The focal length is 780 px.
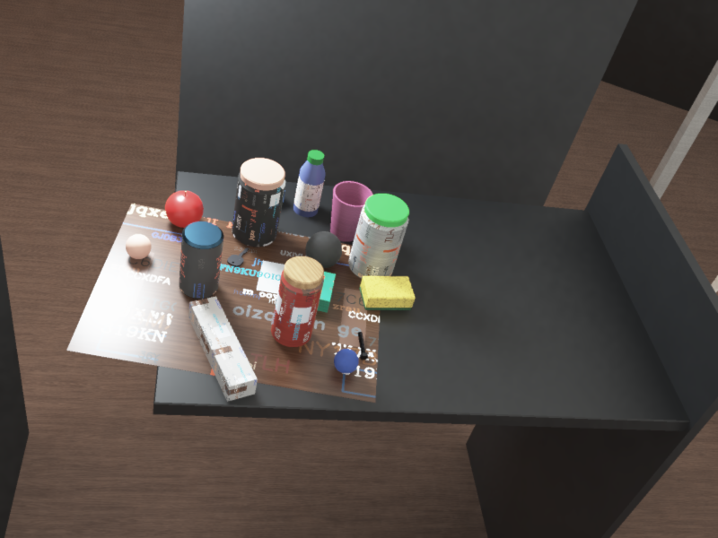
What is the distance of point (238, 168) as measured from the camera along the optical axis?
1828 millimetres

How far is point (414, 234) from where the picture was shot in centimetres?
155.7

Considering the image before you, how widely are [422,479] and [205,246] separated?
4.175ft

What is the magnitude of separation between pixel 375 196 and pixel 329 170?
1.664 feet

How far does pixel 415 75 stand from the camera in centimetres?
170.6

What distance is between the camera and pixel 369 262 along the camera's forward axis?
1395 mm

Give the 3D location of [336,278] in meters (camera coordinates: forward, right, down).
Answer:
(1.420, -0.041, 0.017)

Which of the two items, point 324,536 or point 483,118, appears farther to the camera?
point 324,536

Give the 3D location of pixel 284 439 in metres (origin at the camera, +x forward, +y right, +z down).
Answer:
(2.254, -0.213, 0.492)

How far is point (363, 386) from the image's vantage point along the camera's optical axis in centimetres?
125.0

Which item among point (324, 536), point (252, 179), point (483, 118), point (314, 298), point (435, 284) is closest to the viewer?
point (314, 298)

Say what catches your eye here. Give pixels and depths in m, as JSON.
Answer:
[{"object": "can", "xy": [200, 259], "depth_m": 1.250}]

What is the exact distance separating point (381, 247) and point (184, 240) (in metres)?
0.342

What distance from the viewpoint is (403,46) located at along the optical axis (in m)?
1.654

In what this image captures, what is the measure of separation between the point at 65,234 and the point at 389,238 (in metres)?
1.693

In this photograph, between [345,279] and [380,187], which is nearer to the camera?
[345,279]

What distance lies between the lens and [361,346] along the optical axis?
130.0 centimetres

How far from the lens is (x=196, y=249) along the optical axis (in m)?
1.237
